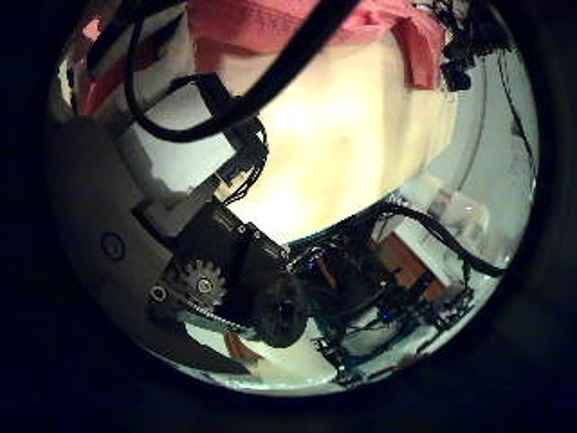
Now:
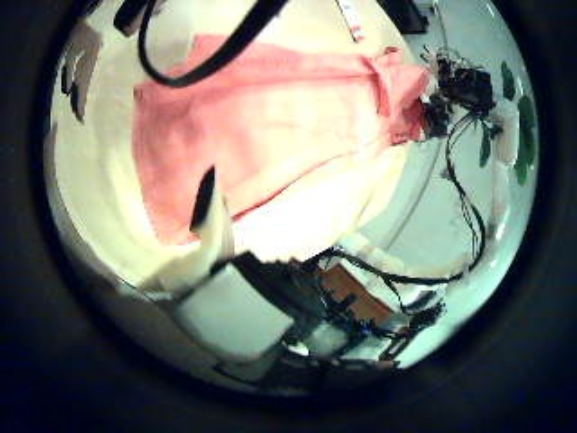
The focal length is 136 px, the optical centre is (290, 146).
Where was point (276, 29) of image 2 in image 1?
out of view
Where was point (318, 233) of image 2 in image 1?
[370, 143]
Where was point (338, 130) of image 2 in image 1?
out of view
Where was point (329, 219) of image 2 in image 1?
[384, 106]
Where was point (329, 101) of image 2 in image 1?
out of view
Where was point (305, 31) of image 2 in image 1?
out of view
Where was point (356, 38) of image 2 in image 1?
out of view
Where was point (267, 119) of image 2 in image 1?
out of view
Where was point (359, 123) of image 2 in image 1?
out of view
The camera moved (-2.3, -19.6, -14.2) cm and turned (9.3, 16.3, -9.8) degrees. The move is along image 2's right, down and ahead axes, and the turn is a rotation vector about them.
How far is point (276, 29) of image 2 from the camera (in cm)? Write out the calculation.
In image 1: out of view, so can't triangulate
Depth ≈ 13.2 cm
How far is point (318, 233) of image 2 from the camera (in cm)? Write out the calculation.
In image 1: (370, 143)
Lens distortion: too large to triangulate
Depth ≈ 32.2 cm
